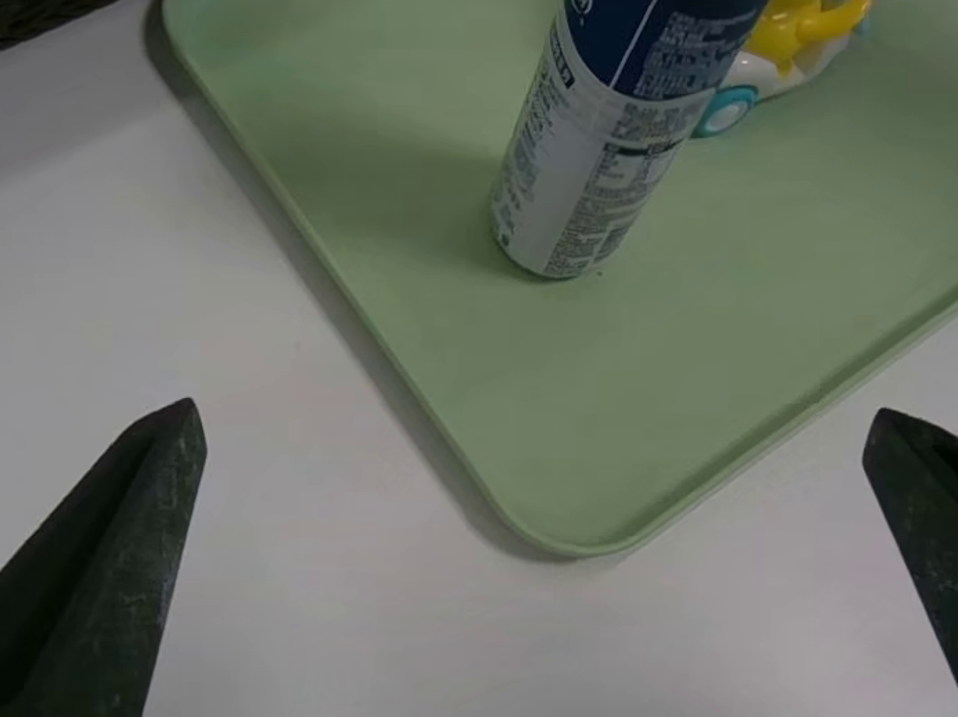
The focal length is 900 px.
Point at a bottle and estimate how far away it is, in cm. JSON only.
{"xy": [653, 25], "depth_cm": 20.8}
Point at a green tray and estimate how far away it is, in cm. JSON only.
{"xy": [610, 384], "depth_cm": 31.6}
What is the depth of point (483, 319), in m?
0.315
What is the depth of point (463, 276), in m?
0.319
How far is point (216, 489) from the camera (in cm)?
28.4
